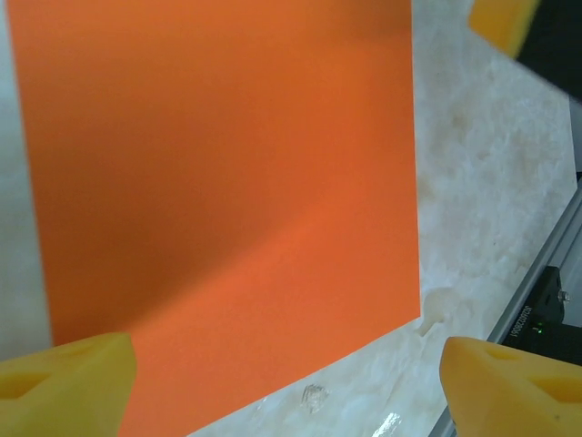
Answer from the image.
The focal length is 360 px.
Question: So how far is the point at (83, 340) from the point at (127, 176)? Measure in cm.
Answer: 5.2 centimeters

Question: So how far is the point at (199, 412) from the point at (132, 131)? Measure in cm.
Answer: 10.2 centimeters

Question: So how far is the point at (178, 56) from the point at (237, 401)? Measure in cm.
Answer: 13.1 centimeters

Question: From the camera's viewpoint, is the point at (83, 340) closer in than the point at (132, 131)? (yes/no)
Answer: yes

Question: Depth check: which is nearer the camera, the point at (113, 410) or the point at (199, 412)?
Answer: the point at (113, 410)

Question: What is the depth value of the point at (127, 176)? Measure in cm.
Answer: 11.3 centimeters

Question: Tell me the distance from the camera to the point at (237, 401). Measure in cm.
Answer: 14.2 centimeters

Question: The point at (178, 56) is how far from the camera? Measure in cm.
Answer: 12.2 centimeters

